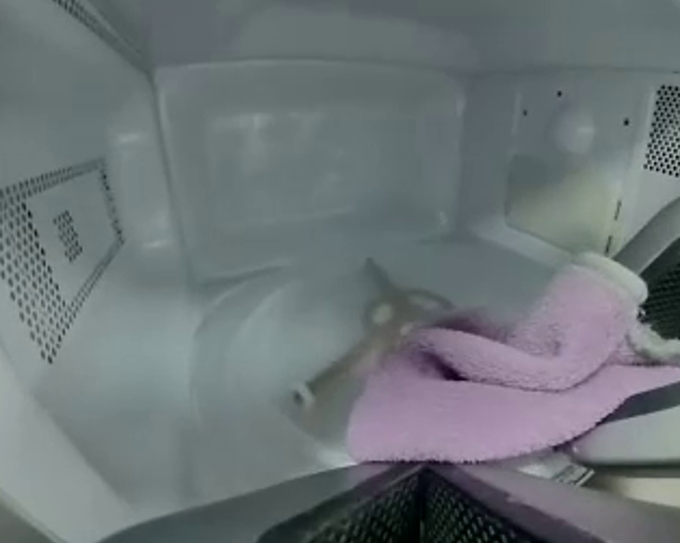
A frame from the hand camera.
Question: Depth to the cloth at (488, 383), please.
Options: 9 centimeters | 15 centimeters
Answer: 9 centimeters

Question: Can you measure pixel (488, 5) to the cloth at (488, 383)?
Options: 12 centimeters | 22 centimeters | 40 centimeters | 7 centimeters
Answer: 22 centimeters

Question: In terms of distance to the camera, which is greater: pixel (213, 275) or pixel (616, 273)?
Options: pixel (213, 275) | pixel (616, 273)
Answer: pixel (213, 275)

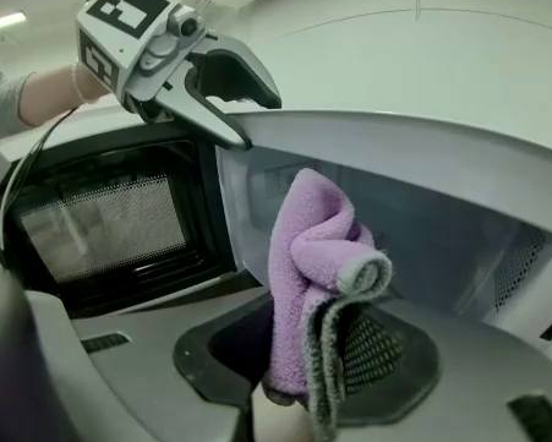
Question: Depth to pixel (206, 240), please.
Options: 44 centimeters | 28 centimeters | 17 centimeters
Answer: 28 centimeters

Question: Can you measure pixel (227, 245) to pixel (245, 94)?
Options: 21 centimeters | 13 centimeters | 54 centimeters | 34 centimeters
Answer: 21 centimeters

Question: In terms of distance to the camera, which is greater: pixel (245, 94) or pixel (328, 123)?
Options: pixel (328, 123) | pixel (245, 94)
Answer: pixel (245, 94)

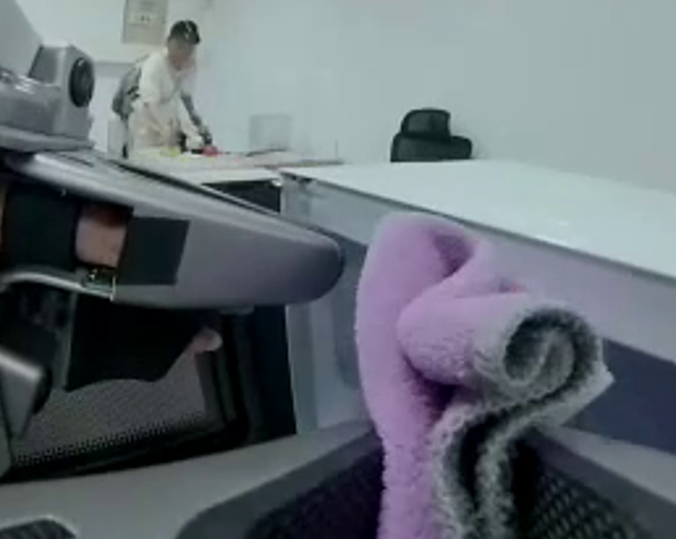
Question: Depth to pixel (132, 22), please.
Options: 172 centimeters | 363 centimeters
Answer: 363 centimeters

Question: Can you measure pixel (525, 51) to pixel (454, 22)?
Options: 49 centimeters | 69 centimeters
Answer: 49 centimeters

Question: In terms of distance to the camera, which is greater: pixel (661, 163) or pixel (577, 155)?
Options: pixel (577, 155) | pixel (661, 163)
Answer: pixel (577, 155)

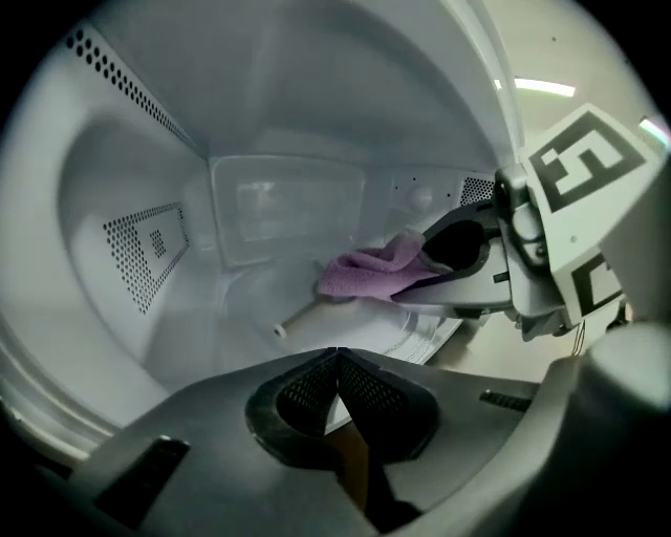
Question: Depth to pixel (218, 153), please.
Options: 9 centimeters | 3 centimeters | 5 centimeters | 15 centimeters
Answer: 15 centimeters

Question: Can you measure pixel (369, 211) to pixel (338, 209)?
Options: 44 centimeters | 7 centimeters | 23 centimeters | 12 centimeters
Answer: 7 centimeters

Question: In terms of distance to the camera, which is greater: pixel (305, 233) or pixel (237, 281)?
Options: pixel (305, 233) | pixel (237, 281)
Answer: pixel (305, 233)

